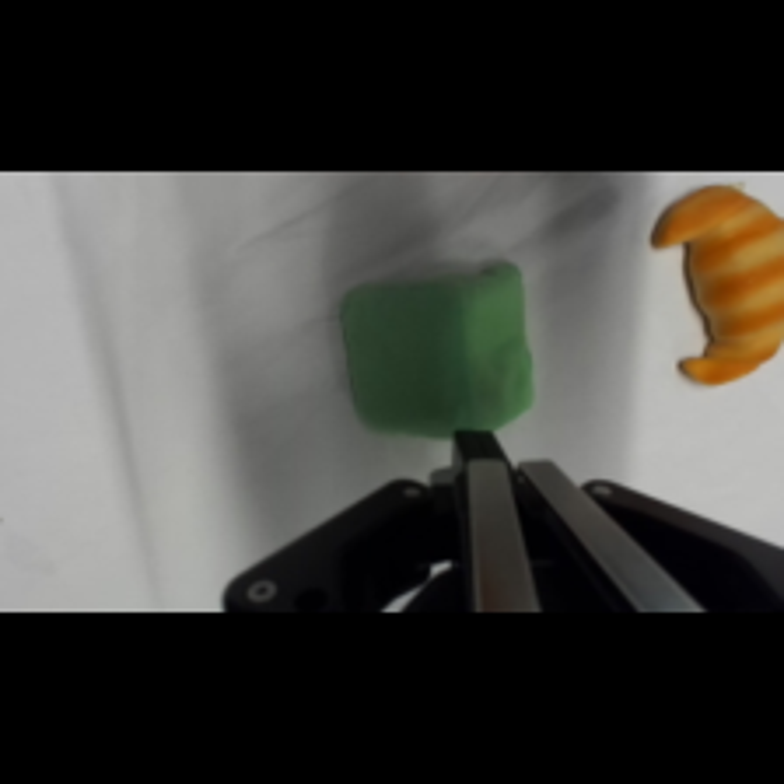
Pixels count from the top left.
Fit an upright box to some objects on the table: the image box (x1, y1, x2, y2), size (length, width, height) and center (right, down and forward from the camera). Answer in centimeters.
- green cube: [343, 262, 532, 438], [9.8, 7.7, 4.1], [2.7, -2.0, 22.0] cm

